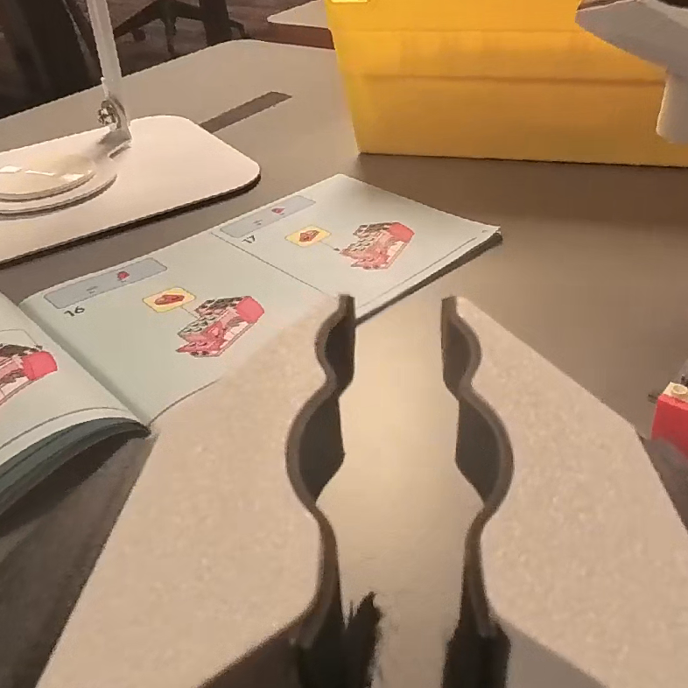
I want to know how far pixel (122, 457) is from pixel (365, 424). I need it in metres. Return JSON. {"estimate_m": 0.165}
Now find how far pixel (140, 455) is from pixel (669, 551). I need it in metres. Return JSON. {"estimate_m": 0.066}
Can you estimate how far pixel (192, 601) is from pixel (382, 530) in metres? Return JSON. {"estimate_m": 0.147}
Need depth of pixel (478, 418) from the camera. I need it in metres. Return JSON. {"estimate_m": 0.101}
What's the range from the camera to pixel (365, 424) in metres? Return JSON. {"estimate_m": 0.254}
Report the depth value at pixel (192, 601). I need it in metres. Return JSON. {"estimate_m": 0.073}
